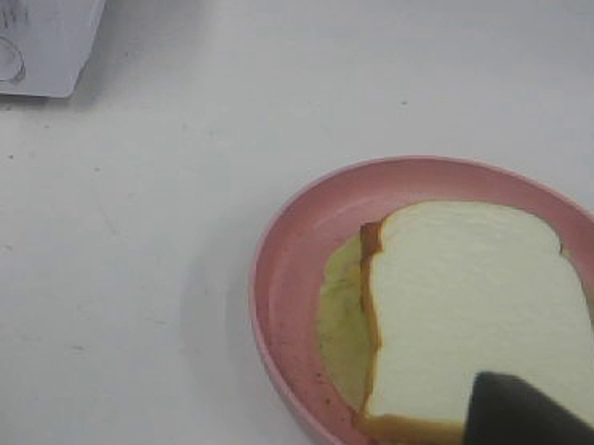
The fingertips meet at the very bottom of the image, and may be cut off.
nearest fingertip candidate the sandwich at pixel (471,328) vs the pink plate at pixel (295,248): The sandwich.
